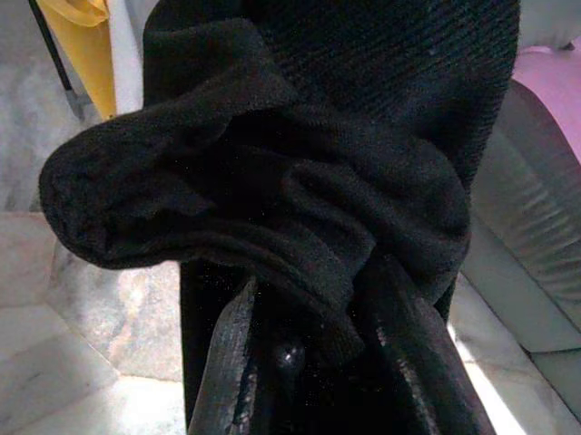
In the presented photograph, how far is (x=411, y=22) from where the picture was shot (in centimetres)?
6.9

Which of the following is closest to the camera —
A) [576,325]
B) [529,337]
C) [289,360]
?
[289,360]

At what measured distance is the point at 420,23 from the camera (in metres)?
0.07

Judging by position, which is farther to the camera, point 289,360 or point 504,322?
point 504,322

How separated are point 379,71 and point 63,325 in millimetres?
808

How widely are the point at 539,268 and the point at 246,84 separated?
765 mm

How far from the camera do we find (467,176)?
90 mm

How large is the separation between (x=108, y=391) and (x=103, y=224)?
74.0 cm

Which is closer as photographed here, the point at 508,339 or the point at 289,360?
the point at 289,360

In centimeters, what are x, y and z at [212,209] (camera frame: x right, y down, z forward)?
(-1.5, -0.2, 7.0)

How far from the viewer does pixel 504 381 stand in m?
0.86

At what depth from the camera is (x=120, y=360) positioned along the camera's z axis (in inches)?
27.21

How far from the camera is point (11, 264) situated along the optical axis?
730 millimetres

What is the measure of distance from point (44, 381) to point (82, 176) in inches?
30.51

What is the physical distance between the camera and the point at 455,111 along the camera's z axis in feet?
0.27

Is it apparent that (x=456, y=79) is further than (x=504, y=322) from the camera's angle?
No

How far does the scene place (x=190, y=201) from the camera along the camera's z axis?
69mm

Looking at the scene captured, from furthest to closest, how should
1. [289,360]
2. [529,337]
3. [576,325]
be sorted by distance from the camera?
[529,337]
[576,325]
[289,360]

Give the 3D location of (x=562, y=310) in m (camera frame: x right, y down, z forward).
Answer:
(0.502, 0.171, 0.670)

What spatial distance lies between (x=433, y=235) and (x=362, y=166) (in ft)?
0.07

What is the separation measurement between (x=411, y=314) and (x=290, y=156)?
0.04 metres

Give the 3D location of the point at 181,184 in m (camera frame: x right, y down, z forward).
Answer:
(-0.021, -0.006, 0.070)

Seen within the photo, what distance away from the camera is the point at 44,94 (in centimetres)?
91.8
